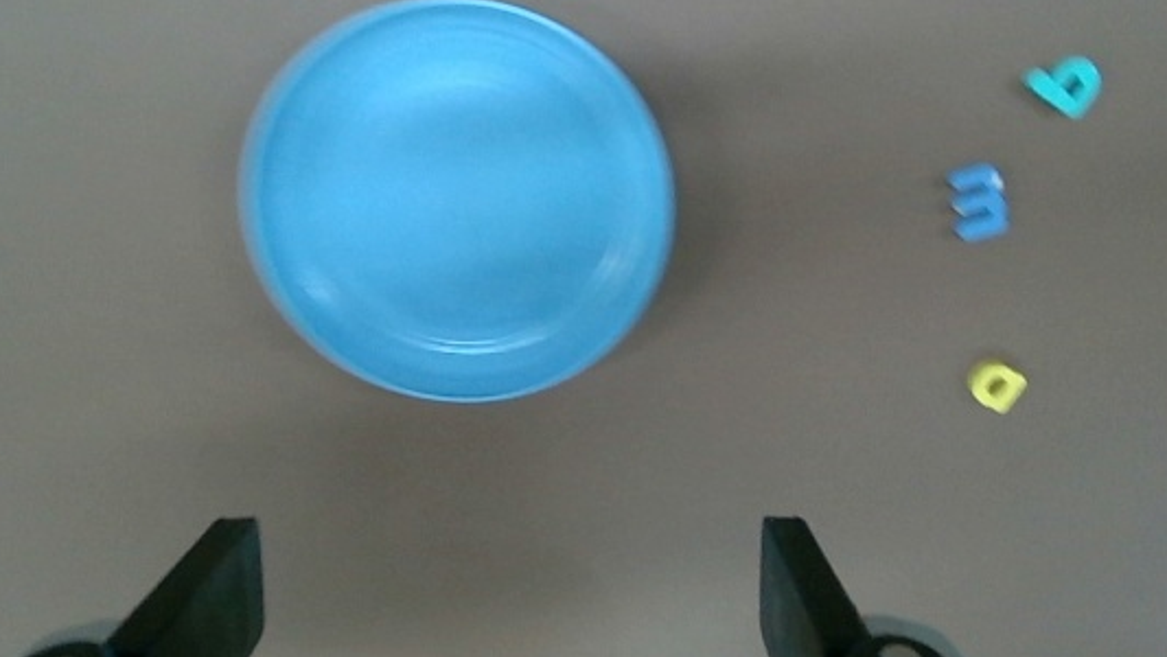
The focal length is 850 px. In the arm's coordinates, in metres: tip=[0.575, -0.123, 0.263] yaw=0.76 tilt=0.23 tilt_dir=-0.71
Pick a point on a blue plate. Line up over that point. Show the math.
Blue plate: pixel (456, 178)
Where the gripper would land: (531, 175)
Gap right in the picture ≈ -0.036 m
Gap up in the picture ≈ 0.000 m
Picture right, in the arm's axes = (cos(yaw), sin(yaw)) = (cos(0.76), sin(0.76)) = (0.725, 0.689)
Picture up, in the arm's axes = (-sin(yaw), cos(yaw)) = (-0.689, 0.725)
Move = gap right × picture right + gap up × picture up = -0.036 × (0.725, 0.689) + 0.000 × (-0.689, 0.725) = (-0.026, -0.025) m
Goal = tip + move = (0.575, -0.123) + (-0.026, -0.025) = (0.549, -0.148) m
Distance to move = √((-0.026)² + (-0.025)²) = 0.036 m
Already lined up (within 0.02 m)? 0.036 ≥ 0.02, so no
